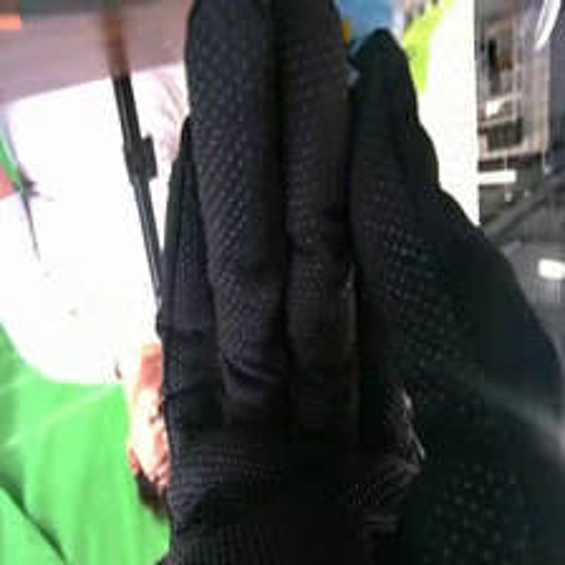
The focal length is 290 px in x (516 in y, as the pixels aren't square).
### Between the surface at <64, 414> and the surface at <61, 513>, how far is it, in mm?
238

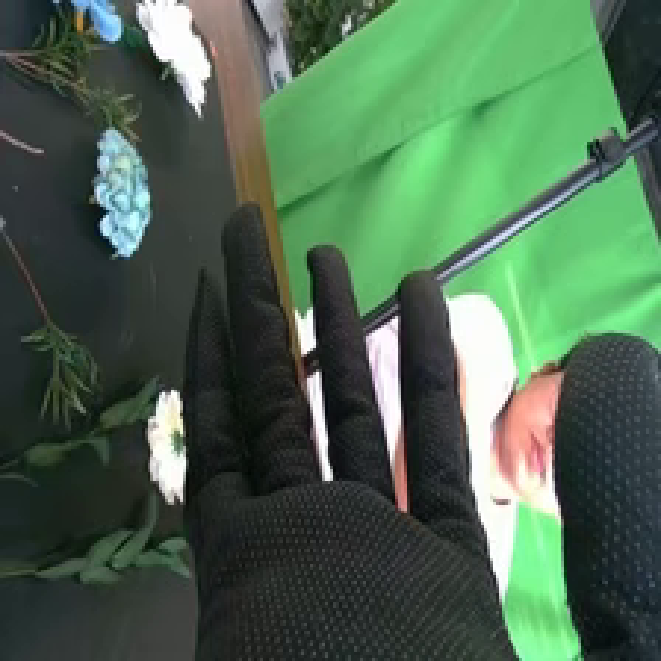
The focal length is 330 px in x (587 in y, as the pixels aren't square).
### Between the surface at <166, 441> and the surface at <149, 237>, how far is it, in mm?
93

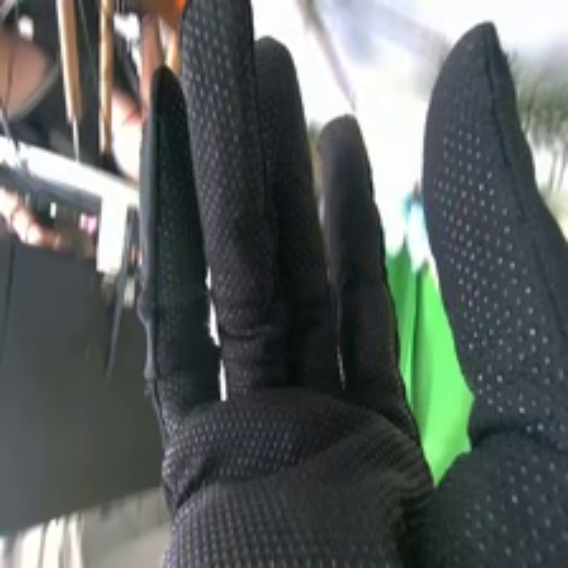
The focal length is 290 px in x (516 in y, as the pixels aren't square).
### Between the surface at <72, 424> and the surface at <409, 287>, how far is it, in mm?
1336

